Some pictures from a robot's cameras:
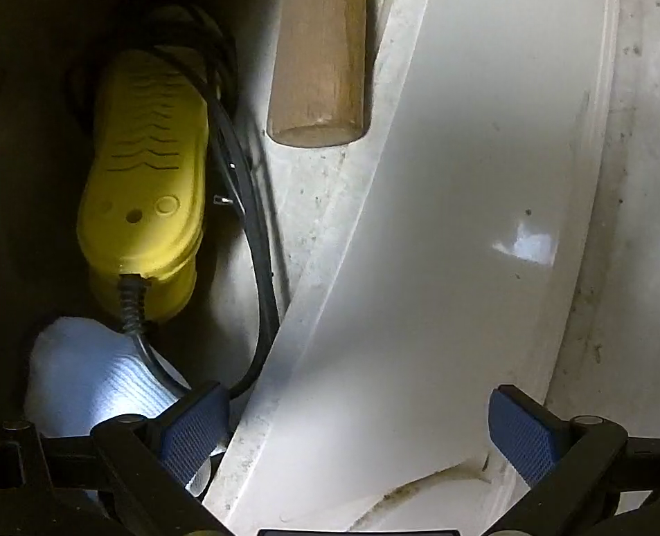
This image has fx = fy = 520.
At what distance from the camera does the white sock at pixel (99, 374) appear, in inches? 6.3 in, roughly.
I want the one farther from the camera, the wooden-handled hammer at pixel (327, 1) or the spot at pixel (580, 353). The spot at pixel (580, 353), I'd say.
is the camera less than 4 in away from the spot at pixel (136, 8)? no
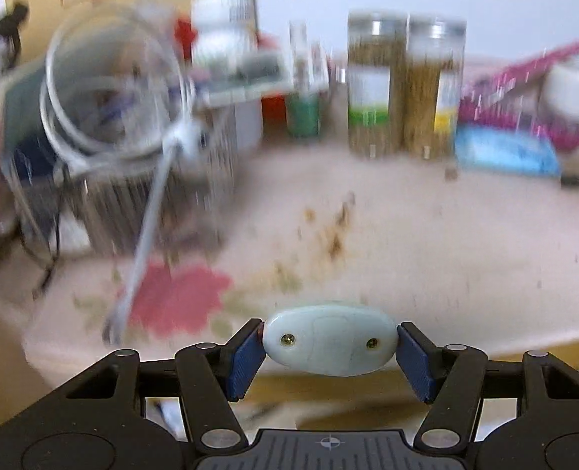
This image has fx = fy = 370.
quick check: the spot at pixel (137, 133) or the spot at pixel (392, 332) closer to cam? Looks like the spot at pixel (392, 332).
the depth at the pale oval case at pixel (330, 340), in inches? The depth is 5.1 in.
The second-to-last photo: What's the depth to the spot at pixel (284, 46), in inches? 6.1 in.
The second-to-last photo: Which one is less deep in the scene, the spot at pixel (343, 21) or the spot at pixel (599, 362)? The spot at pixel (343, 21), by the look of it.
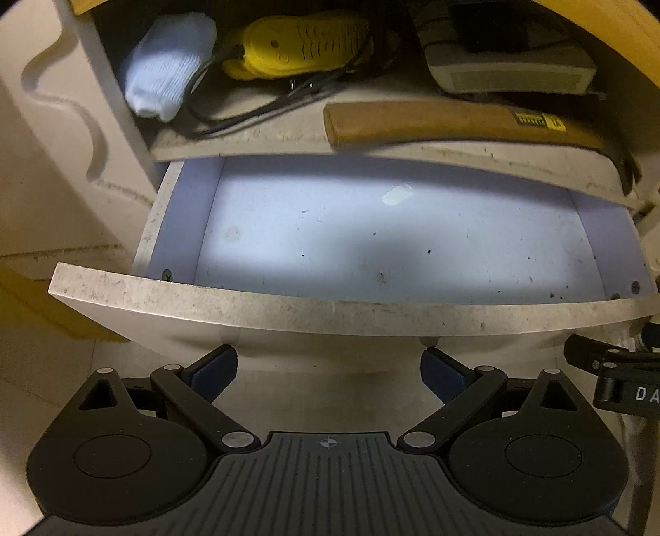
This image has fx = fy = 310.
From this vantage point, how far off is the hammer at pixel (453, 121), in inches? Roughly 6.5 in from the viewpoint.
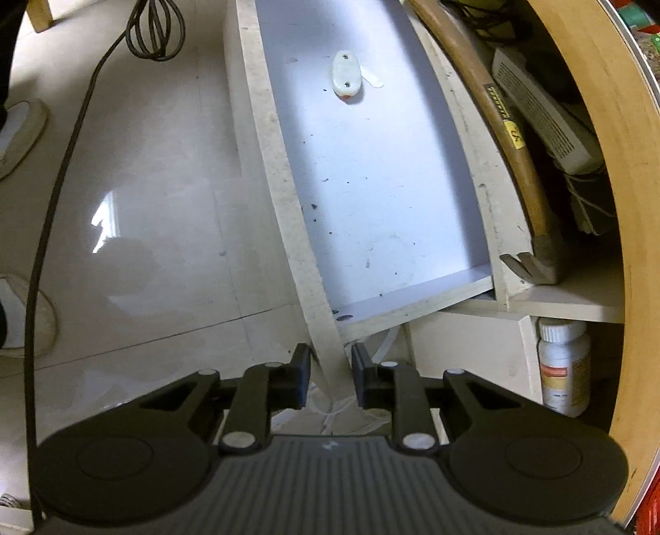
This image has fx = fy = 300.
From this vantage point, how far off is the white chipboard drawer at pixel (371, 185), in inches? The white chipboard drawer at pixel (371, 185) sits about 11.3 in away.
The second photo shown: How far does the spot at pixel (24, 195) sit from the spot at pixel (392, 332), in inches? Around 11.3 in, point to point.
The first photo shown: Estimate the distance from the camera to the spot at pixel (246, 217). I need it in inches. I'd estimate 7.3 in.
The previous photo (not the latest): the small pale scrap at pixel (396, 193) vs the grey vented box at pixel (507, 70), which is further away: The small pale scrap, by depth.
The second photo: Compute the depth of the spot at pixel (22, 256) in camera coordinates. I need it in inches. Roughly 11.8 in.
